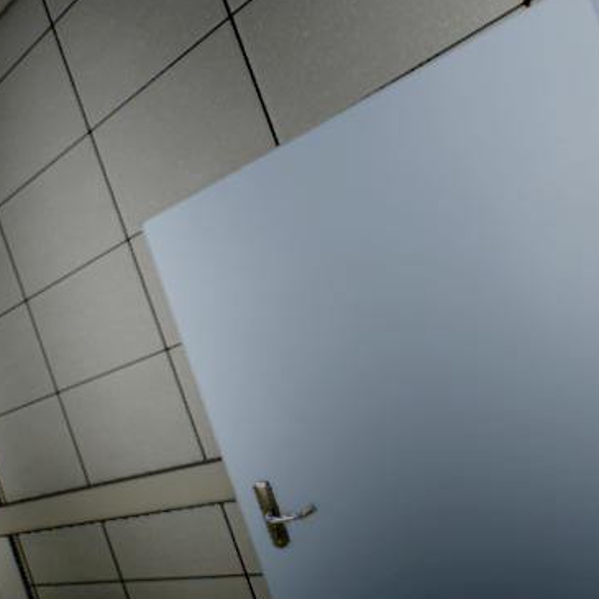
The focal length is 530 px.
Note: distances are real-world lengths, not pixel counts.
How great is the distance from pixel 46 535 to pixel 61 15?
2.58 metres

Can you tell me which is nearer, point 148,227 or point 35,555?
point 148,227

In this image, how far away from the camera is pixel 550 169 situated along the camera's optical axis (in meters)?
1.28

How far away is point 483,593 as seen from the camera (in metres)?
1.47

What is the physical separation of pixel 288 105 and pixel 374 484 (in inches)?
48.6

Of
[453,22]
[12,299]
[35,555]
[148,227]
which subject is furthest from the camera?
[35,555]

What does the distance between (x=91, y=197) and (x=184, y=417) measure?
1.03 metres

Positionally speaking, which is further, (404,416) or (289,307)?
(289,307)

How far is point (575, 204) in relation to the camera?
4.15 ft

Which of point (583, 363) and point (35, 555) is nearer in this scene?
point (583, 363)

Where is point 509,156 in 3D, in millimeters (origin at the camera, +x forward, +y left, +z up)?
(1315, -521, 354)

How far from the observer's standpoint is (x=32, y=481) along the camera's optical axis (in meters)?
2.82

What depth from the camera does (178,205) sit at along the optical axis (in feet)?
5.77

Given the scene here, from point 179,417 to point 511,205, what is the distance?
153 centimetres

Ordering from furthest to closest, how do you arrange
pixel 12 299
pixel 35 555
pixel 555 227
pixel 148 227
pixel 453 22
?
pixel 35 555 > pixel 12 299 > pixel 148 227 > pixel 453 22 > pixel 555 227

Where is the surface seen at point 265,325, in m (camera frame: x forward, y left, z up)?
(1.67, 0.11, -0.08)

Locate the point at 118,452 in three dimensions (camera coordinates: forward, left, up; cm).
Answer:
(242, 84, -71)

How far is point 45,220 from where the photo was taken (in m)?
2.45

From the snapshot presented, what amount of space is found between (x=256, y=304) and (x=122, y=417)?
1.10m

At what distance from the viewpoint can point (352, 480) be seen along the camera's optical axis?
160 cm

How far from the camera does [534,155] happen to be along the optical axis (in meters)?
1.29

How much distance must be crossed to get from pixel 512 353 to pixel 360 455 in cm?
54

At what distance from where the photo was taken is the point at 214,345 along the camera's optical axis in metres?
1.76
